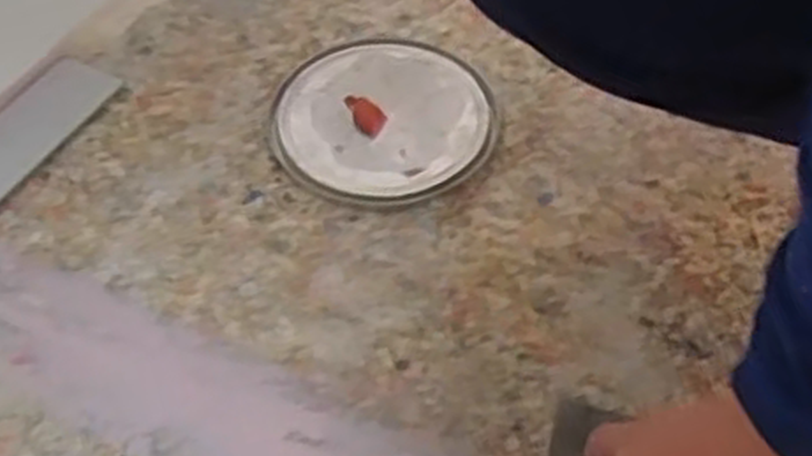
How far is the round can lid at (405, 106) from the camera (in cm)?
67.5
